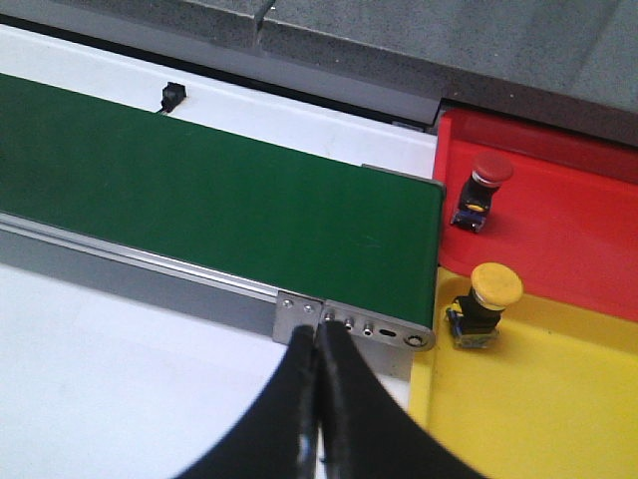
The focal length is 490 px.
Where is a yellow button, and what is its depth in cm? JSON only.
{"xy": [496, 284], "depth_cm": 36.2}
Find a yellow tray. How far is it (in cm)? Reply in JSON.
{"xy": [541, 404], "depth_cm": 38.4}
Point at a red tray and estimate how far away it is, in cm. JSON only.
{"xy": [561, 225], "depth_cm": 52.0}
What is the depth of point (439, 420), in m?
0.366
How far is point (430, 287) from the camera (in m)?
0.365
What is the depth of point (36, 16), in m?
0.653
